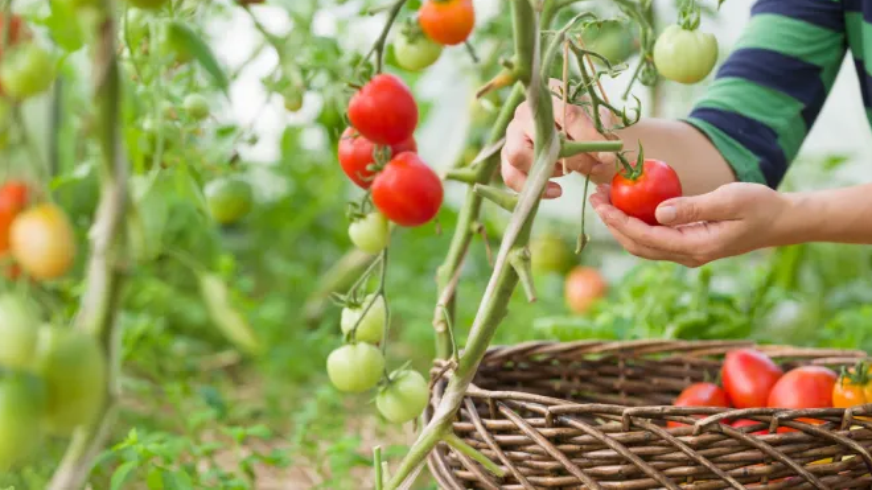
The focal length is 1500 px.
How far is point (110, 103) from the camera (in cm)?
93.4
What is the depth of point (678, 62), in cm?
135.4
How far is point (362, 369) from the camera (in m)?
1.317
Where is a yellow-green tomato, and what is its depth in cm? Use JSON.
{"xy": [70, 378], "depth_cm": 91.7}
